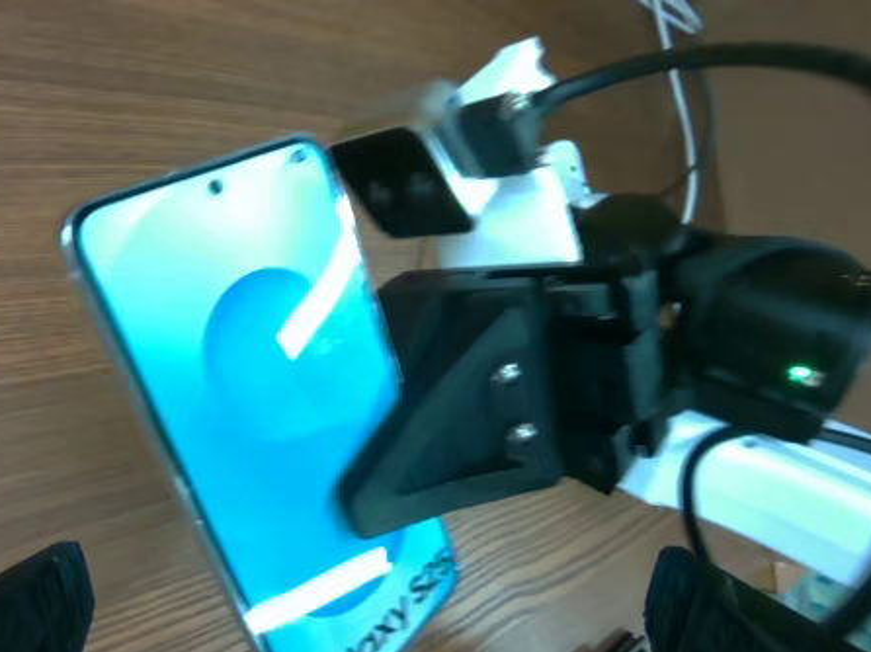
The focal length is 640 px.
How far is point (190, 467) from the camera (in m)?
0.14
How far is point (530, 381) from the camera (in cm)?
19.1
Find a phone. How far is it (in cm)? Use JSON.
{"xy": [215, 252], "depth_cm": 14.3}
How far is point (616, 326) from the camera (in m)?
0.19
